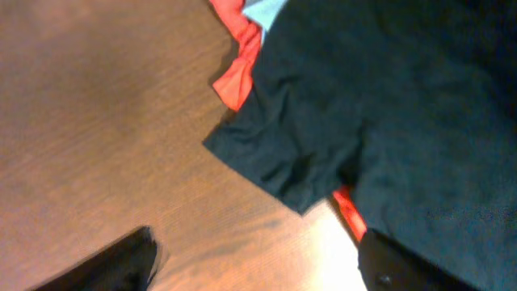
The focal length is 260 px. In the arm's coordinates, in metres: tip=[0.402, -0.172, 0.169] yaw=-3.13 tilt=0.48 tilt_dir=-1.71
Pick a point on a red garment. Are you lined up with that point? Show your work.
Red garment: at (234, 84)
Spot straight below the gripper: (243, 187)
Offset right in the picture ≈ -0.009 m
Offset up in the picture ≈ 0.101 m
Picture right, in the arm's axes = (cos(yaw), sin(yaw)) = (cos(-3.13), sin(-3.13)) = (-1.000, -0.012)
Picture up, in the arm's axes = (-sin(yaw), cos(yaw)) = (0.012, -1.000)
Move = offset right · picture right + offset up · picture up = -0.009 · (-1.000, -0.012) + 0.101 · (0.012, -1.000) = (0.010, -0.101) m
Goal = tip + move = (0.402, -0.172) + (0.010, -0.101) = (0.412, -0.273) m
Distance to move = √(0.010² + (-0.101)²) = 0.101 m
Lined up (within 0.02 m)? 0.101 ≥ 0.02, so no
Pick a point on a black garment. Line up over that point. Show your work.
Black garment: at (376, 111)
Spot straight below the gripper: (243, 187)
Offset right in the picture ≈ 0.130 m
Offset up in the picture ≈ 0.075 m
Picture right, in the arm's axes = (cos(yaw), sin(yaw)) = (cos(-3.13), sin(-3.13)) = (-1.000, -0.012)
Picture up, in the arm's axes = (-sin(yaw), cos(yaw)) = (0.012, -1.000)
Move = offset right · picture right + offset up · picture up = 0.130 · (-1.000, -0.012) + 0.075 · (0.012, -1.000) = (-0.129, -0.077) m
Goal = tip + move = (0.402, -0.172) + (-0.129, -0.077) = (0.273, -0.249) m
Distance to move = √((-0.129)² + (-0.077)²) = 0.150 m
Lined up before the move (within 0.02 m)? 0.150 ≥ 0.02, so no
